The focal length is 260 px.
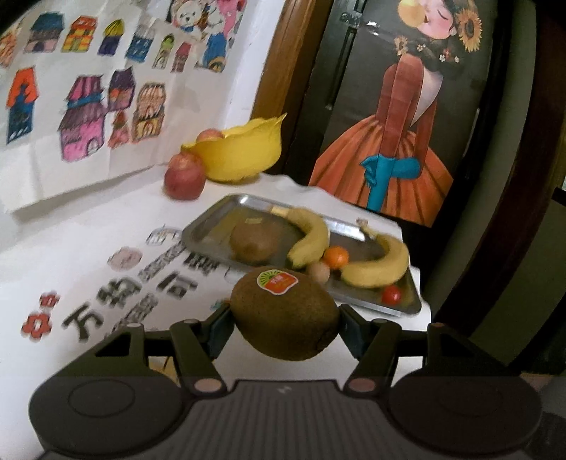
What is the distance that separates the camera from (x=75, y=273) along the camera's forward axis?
195 millimetres

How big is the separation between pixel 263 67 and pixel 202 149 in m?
0.33

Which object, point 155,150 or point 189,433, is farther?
point 155,150

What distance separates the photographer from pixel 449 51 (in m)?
0.66

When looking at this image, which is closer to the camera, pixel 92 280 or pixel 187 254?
pixel 92 280

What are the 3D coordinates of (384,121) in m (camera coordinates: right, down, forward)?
(0.348, -0.440, 0.812)

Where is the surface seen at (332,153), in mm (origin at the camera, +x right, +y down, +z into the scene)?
(163, -322, 871)

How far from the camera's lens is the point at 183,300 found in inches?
8.67

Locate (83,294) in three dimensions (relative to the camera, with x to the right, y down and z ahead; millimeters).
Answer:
(-181, 43, 180)

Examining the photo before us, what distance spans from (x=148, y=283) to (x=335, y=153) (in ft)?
2.63

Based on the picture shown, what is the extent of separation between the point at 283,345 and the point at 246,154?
0.40 m

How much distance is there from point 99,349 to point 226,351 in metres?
0.13

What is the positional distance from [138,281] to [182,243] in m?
0.09

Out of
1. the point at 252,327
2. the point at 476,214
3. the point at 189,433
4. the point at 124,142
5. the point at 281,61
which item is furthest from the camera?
the point at 476,214

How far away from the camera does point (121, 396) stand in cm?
4.8

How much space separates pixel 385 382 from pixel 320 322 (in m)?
0.06

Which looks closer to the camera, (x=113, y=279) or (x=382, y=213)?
(x=113, y=279)

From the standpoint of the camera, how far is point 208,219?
344 millimetres

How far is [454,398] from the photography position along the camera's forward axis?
46mm

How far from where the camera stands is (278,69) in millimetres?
559

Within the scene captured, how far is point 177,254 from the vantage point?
27.6cm

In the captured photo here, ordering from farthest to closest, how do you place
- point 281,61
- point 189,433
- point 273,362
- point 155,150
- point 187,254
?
1. point 281,61
2. point 155,150
3. point 187,254
4. point 273,362
5. point 189,433

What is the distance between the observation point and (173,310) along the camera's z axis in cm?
20.7
